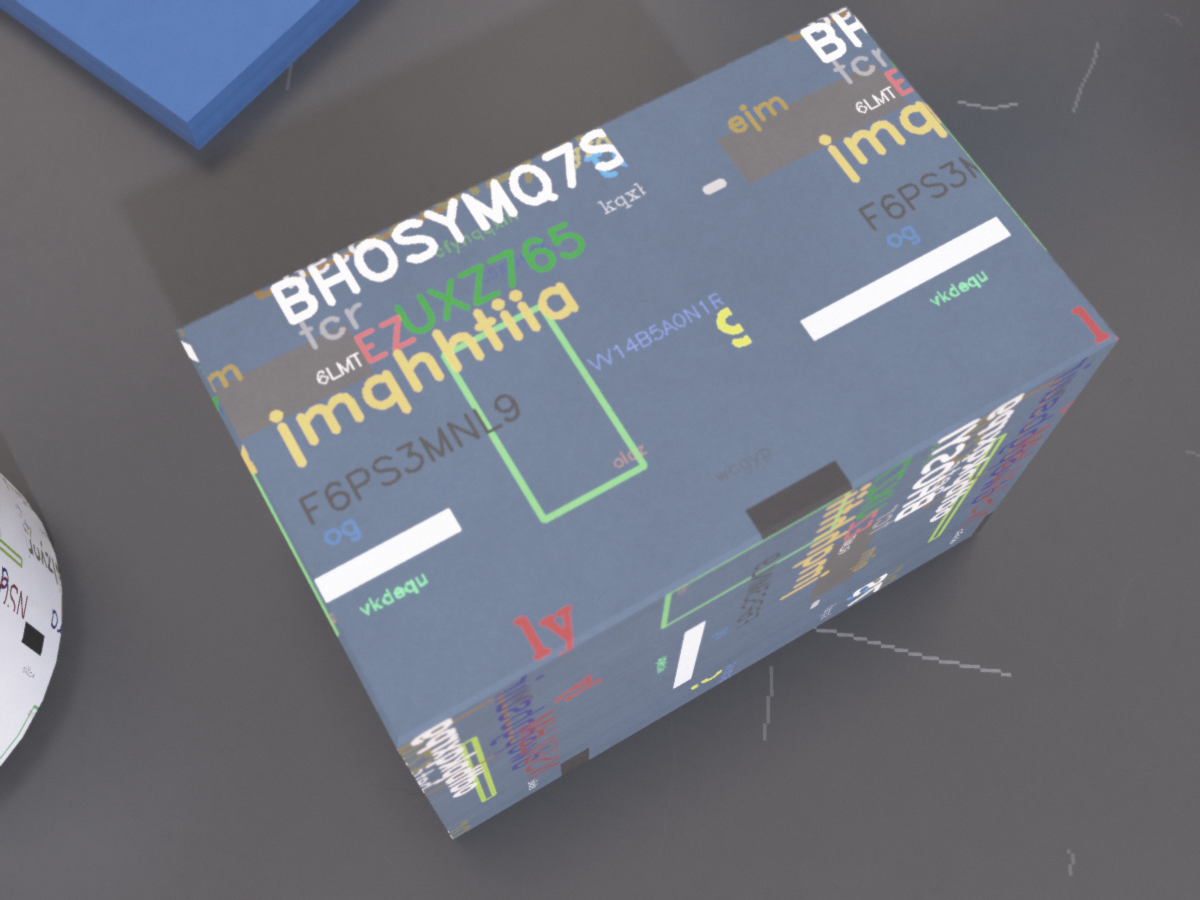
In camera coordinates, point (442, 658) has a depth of 7.0 in.
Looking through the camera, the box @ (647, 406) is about 7.6 in away.
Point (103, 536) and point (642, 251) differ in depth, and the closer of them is point (642, 251).
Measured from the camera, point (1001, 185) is 11.8 in away.
